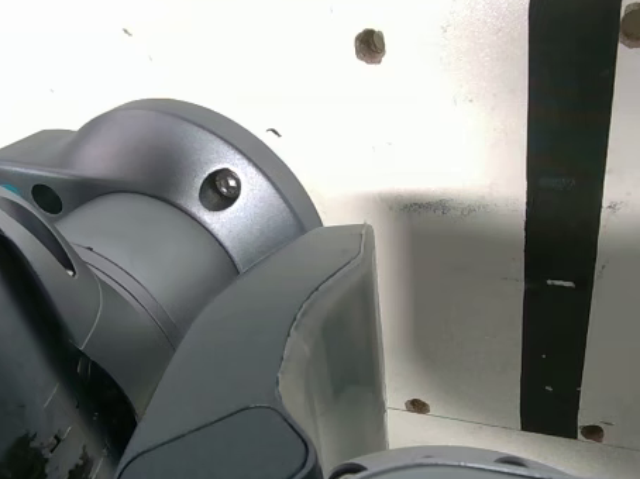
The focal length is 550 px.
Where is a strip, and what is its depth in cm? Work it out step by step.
Position in the image: (570, 212)
Edges: (526, 201), (600, 209)
Apparent span = √((600 - 526)² + (209 - 201)²) = 74 px
Real span ≈ 2.0 cm
Distance = focal length × real span / apparent span = 550 × 2.0 / 74 = 14.9 cm
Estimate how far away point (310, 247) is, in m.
0.111
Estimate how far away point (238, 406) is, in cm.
7.6
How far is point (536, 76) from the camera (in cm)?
13.6
